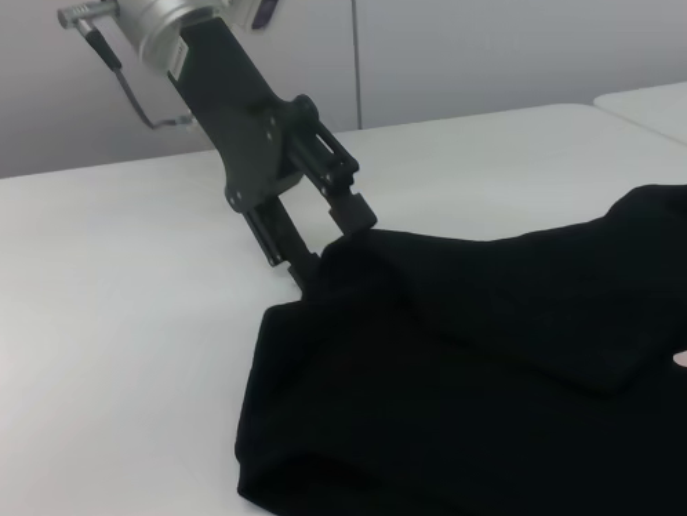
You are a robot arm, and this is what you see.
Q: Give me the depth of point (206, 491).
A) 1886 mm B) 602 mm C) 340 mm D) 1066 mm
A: C
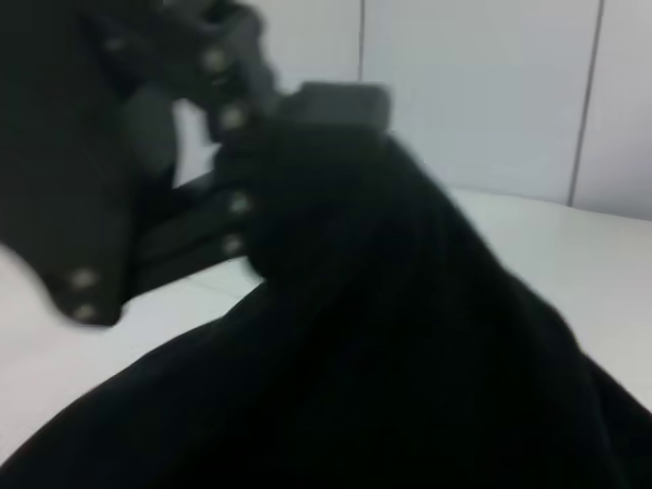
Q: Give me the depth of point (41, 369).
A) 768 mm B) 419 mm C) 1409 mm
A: B
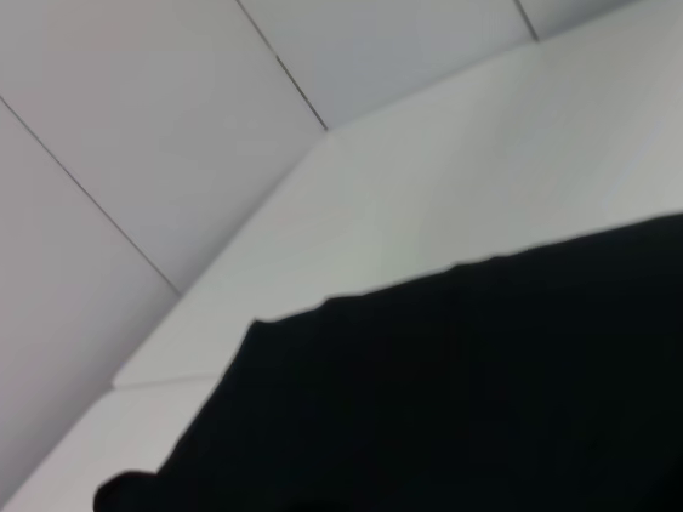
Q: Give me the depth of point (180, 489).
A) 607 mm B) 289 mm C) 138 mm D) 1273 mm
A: A
